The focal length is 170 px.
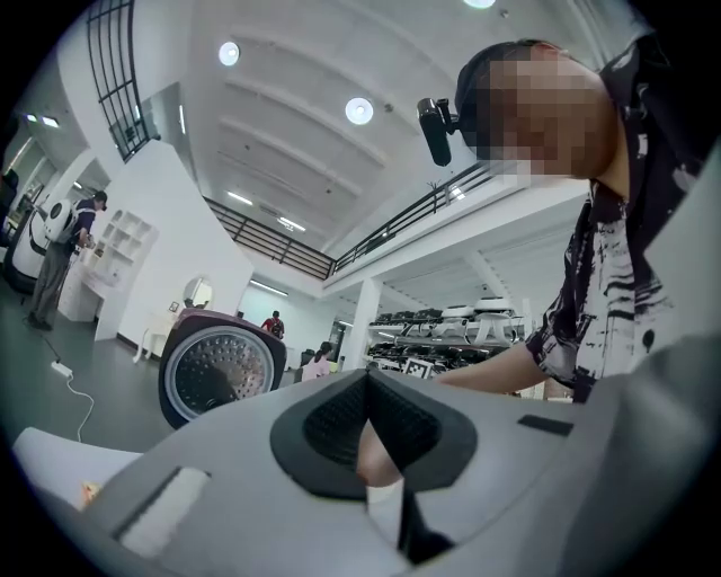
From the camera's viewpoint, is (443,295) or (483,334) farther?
(443,295)

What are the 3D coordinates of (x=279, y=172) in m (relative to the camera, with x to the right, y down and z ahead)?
(-3.025, -4.171, 5.212)

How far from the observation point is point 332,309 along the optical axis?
242.64 inches

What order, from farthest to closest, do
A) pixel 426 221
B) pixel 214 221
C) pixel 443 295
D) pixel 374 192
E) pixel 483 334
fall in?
1. pixel 374 192
2. pixel 443 295
3. pixel 214 221
4. pixel 426 221
5. pixel 483 334

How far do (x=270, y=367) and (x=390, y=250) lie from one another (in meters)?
2.333

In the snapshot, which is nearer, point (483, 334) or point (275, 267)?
point (483, 334)

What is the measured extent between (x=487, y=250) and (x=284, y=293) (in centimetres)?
522.9

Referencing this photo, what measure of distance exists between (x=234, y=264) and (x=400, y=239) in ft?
8.884

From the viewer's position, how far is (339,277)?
152.31 inches

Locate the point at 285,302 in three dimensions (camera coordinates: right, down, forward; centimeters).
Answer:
(-253.4, 52.5, 532.0)

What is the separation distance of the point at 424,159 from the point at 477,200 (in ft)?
10.374

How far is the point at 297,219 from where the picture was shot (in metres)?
7.447

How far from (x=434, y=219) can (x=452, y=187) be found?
92.9cm

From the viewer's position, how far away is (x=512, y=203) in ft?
3.739

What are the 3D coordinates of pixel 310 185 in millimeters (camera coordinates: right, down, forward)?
(-1924, -3739, 5607)

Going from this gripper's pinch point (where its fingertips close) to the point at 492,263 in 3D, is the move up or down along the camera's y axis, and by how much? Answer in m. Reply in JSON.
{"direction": "up", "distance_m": 0.381}

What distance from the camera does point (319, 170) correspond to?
489.2 centimetres

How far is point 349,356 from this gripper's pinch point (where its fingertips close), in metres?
2.535

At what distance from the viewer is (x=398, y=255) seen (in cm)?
235.7

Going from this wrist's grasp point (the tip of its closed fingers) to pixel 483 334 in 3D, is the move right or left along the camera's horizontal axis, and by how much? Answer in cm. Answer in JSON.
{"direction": "right", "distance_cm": 88.5}

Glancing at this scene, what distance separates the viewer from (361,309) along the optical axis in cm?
272.8

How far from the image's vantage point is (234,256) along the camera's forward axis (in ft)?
8.195

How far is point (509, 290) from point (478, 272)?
3.894 feet

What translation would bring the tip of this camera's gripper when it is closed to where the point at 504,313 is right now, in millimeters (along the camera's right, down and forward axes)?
(1035, 148, 930)

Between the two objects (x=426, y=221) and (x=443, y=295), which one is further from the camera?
(x=443, y=295)

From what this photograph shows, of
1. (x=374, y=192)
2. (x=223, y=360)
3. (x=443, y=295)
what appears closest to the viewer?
(x=223, y=360)

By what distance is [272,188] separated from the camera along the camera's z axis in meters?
5.901
